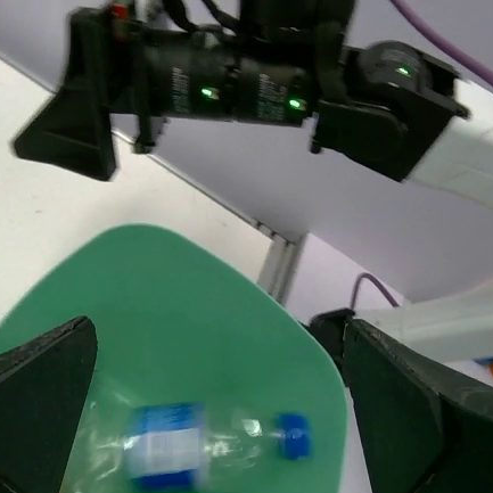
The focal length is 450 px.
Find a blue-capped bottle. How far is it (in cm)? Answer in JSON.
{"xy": [215, 438], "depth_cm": 37.6}
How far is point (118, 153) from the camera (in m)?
0.661
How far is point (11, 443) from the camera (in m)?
0.095
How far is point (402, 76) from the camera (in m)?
0.263
